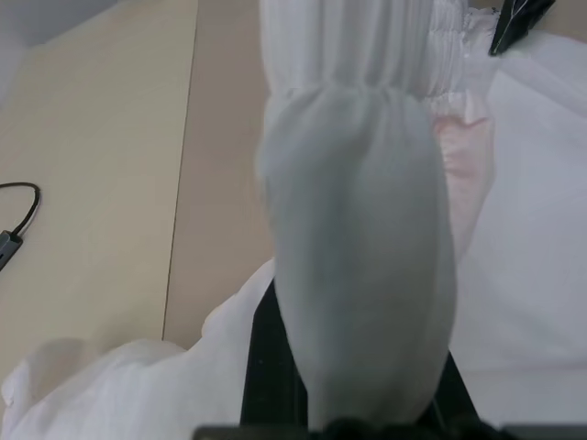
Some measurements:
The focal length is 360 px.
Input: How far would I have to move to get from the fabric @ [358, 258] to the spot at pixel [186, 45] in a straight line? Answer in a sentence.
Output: They're about 0.463 metres apart.
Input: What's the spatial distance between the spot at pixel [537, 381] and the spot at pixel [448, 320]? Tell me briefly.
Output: Looks like 0.123 metres.
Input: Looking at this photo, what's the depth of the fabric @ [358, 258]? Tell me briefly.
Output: 0.075 metres, roughly.
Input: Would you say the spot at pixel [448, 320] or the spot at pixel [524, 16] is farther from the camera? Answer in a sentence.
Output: The spot at pixel [524, 16] is more distant.
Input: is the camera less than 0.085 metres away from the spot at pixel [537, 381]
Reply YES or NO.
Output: NO
